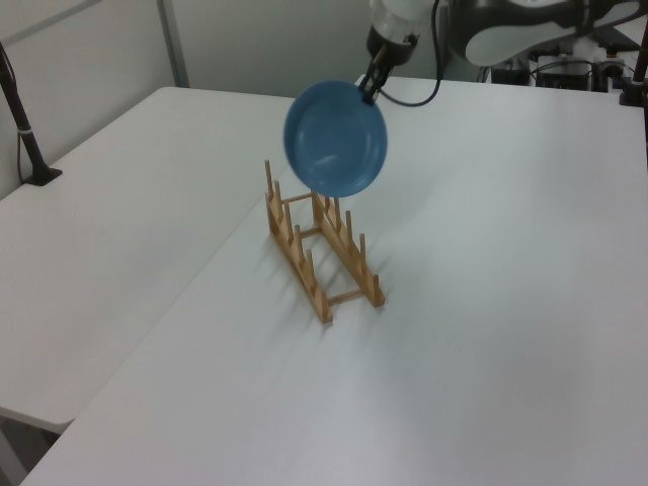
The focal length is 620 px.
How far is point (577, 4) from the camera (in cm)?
73.3
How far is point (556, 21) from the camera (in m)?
0.749
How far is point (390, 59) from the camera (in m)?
0.930
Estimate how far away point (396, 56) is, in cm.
92.3
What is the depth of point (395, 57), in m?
0.924
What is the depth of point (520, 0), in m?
0.753
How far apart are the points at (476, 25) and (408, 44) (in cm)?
16.8
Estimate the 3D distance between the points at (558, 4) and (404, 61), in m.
0.257
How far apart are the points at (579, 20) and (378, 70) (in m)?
0.307
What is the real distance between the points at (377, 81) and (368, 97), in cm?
4.8
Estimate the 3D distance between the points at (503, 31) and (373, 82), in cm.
26.0
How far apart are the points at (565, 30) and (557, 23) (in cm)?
1.9
